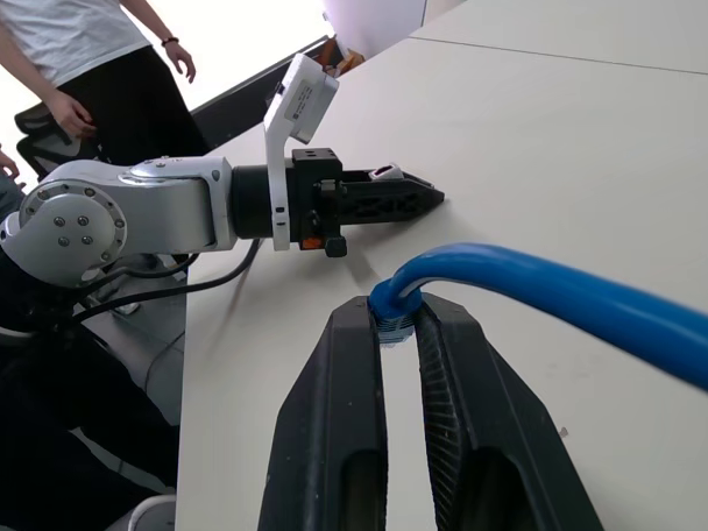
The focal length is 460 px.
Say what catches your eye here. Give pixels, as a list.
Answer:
- thin blue network cable (538, 285)

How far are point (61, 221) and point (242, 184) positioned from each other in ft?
0.336

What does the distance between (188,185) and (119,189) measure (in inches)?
1.44

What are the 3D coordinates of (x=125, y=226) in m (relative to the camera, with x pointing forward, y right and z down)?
(0.260, -0.131, -0.022)

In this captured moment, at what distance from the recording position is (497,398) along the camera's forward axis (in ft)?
0.215

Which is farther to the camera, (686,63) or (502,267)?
(686,63)

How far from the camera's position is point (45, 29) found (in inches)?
38.96

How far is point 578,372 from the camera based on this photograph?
7.18 inches

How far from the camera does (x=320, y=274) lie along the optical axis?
0.314m

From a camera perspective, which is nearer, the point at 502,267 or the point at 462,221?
the point at 502,267

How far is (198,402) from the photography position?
0.267 m

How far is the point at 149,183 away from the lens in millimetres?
259

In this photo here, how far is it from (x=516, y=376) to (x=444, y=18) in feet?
2.448

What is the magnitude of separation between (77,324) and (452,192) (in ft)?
0.902

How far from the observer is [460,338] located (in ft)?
0.250

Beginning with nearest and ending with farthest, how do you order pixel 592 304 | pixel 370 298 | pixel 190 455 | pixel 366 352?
1. pixel 592 304
2. pixel 366 352
3. pixel 370 298
4. pixel 190 455

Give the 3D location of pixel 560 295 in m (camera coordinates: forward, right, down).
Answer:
(0.055, 0.025, 0.004)

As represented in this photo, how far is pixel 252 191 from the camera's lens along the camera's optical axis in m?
0.284
